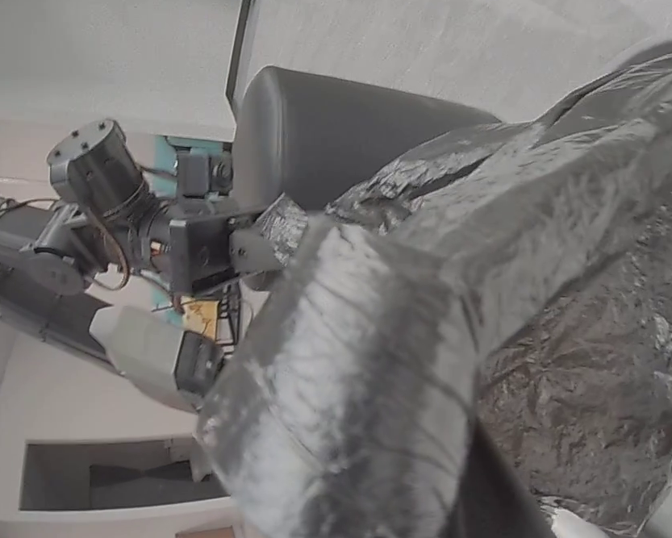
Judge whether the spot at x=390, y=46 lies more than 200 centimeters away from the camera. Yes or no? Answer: no
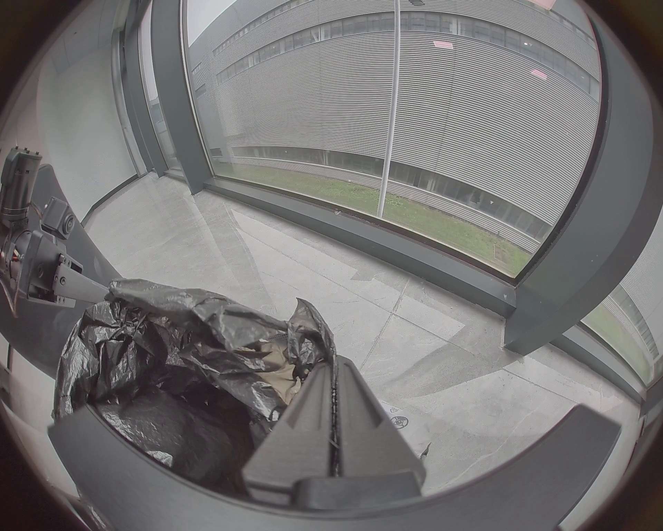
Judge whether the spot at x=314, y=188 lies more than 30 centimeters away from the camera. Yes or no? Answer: yes
